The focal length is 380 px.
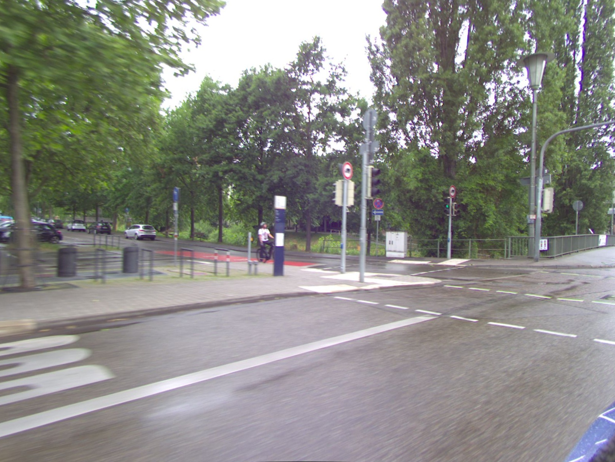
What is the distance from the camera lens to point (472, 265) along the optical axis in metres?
16.7

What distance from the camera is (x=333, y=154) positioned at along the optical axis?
24682mm

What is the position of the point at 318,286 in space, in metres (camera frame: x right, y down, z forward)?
(0.29, 1.36, 9.72)

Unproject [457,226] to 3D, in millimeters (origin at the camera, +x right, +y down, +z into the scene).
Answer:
(7746, -202, 19773)

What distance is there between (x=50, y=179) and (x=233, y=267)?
17.8 metres

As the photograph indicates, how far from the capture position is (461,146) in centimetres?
1966

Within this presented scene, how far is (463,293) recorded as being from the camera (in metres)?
9.20

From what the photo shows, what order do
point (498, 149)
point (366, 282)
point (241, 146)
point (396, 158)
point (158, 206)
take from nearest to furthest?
point (366, 282)
point (498, 149)
point (396, 158)
point (241, 146)
point (158, 206)

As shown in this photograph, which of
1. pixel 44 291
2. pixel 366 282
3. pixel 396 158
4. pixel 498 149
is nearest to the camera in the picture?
pixel 44 291

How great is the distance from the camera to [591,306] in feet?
25.5

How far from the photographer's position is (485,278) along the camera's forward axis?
39.9ft

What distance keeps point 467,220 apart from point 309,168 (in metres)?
10.9

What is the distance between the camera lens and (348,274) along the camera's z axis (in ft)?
41.7

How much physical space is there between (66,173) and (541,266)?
2950 centimetres

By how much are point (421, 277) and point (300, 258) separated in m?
10.1

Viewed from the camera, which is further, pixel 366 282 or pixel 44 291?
pixel 366 282

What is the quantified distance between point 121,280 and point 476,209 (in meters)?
15.9

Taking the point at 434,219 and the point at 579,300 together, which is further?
the point at 434,219

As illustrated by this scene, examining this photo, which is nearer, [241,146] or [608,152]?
[241,146]

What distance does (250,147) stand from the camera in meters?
29.0

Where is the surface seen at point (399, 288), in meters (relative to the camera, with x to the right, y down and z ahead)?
(2.43, 1.45, 10.07)

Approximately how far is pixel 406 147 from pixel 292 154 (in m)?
11.5

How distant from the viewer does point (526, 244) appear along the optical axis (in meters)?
19.3
